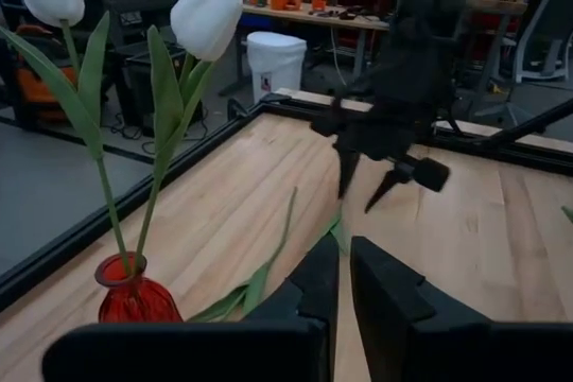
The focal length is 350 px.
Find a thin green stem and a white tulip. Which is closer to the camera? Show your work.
Thin green stem: at (64, 21), depth ≈ 23.9 cm
White tulip: at (203, 19), depth ≈ 18.5 cm
Compare the depths: 18.5 < 23.9
Closer: white tulip
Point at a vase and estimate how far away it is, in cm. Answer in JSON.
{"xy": [139, 301], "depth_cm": 28.3}
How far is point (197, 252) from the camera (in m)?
0.442
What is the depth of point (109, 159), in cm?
217.1
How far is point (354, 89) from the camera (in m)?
0.359
